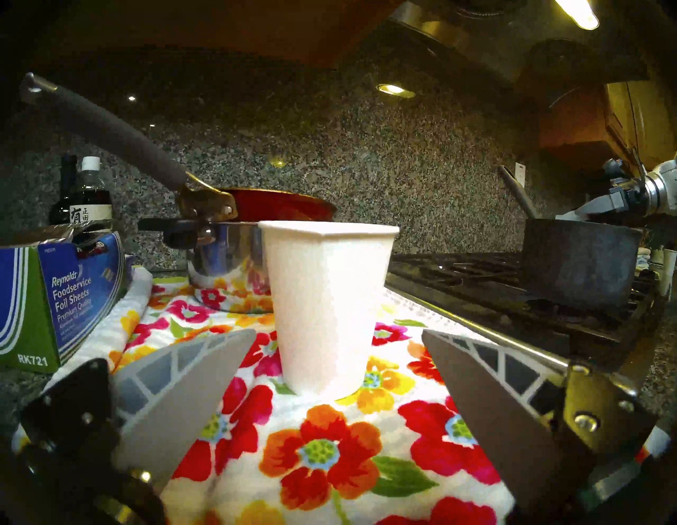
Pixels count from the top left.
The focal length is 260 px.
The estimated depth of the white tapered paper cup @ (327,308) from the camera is 13.9 cm.
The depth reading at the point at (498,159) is 81.6 cm.
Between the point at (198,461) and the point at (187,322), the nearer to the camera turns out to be the point at (198,461).
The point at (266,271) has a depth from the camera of 28.0 cm.
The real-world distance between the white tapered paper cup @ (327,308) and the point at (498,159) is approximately 95.6 cm.
